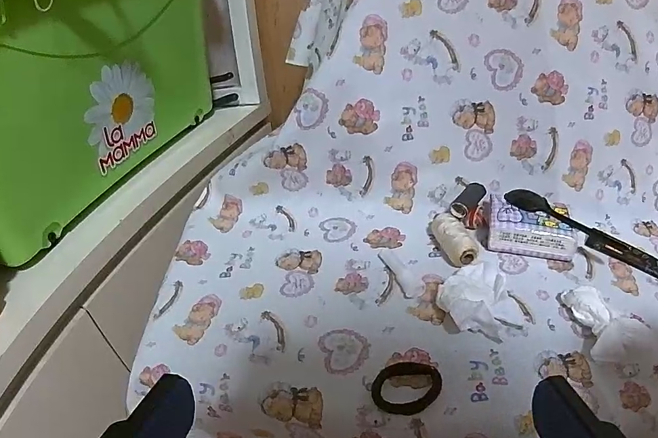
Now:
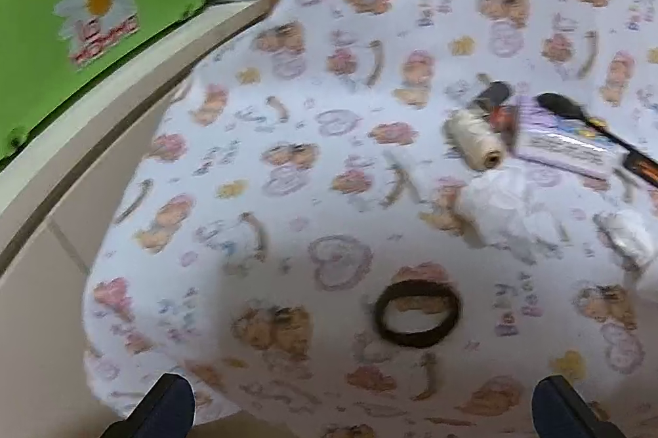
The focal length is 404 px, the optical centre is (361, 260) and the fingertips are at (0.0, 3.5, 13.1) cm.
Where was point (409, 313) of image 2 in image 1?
[401, 389]
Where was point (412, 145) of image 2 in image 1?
[400, 248]
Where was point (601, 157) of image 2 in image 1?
[563, 242]
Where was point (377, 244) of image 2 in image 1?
[373, 336]
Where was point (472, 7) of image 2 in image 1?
[446, 120]
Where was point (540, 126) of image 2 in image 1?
[508, 222]
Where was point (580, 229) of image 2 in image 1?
[544, 308]
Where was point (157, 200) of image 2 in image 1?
[188, 300]
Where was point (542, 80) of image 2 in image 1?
[511, 177]
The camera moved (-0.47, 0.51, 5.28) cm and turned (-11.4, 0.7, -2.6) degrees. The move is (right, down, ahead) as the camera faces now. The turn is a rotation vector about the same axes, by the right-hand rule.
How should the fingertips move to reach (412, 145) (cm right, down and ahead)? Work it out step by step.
Match in image 1: (400, 248)
Lens distortion: too large to triangulate
Depth by eye ≈ 26.3 cm
Right of the camera ≈ 3.4 cm
Down from the camera ≈ -7.7 cm
Offset = (right, down, depth) - fingertips = (3.4, -7.7, 26.3) - (0.0, 3.5, 13.1) = (3.4, -11.2, 13.2) cm
Would the fingertips close on that exact spot? no
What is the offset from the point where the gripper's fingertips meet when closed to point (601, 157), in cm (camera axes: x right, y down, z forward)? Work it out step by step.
Match in image 1: (563, 242)
Lens distortion: too large to triangulate
Depth by eye ≈ 22.8 cm
Right of the camera ≈ 16.0 cm
Down from the camera ≈ -6.9 cm
Offset = (right, down, depth) - fingertips = (16.0, -6.9, 22.8) - (0.0, 3.5, 13.1) = (16.0, -10.4, 9.7) cm
Would the fingertips close on that exact spot? no
